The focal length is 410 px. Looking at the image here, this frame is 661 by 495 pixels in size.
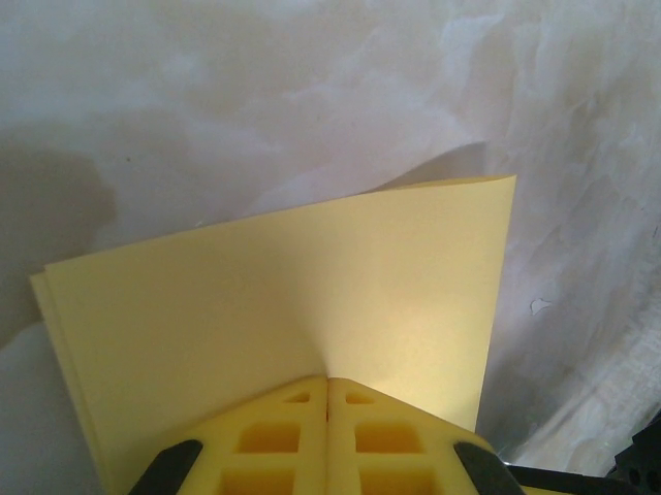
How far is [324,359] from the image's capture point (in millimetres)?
90

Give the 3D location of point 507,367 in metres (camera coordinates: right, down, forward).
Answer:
(0.069, 0.044, 0.151)

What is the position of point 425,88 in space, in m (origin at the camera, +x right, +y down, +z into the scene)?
(0.021, -0.034, 0.086)

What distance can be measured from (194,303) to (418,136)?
58 mm

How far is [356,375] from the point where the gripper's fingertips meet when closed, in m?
0.009

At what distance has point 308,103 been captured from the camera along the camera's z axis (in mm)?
71

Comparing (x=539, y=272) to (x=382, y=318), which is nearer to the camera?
(x=382, y=318)

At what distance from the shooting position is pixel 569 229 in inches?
5.80

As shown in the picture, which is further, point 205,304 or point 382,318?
point 382,318

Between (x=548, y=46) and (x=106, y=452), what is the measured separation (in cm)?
13.7

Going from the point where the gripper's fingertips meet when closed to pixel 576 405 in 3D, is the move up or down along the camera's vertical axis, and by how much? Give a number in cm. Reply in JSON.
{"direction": "down", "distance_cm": 5.0}

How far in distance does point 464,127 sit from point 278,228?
0.054m

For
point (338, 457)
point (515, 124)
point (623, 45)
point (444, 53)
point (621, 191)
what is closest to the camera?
point (338, 457)

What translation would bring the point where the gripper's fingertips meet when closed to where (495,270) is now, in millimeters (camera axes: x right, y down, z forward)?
(50, -28, 26)

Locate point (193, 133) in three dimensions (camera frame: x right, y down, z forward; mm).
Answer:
(-20, -18, 61)

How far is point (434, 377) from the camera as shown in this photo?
11.9cm

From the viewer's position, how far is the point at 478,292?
4.66 inches

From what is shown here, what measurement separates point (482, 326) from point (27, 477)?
116mm

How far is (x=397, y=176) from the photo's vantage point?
0.088 m

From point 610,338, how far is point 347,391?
0.203 metres

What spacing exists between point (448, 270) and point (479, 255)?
1.3cm

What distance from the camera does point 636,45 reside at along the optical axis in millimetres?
136

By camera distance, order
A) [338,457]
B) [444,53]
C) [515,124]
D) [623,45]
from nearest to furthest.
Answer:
1. [338,457]
2. [444,53]
3. [515,124]
4. [623,45]

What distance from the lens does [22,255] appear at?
5.3cm

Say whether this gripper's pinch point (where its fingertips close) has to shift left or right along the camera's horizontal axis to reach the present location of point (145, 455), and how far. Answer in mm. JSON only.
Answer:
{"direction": "left", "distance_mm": 32}

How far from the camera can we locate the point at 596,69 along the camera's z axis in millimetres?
125

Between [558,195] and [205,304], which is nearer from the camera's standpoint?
[205,304]
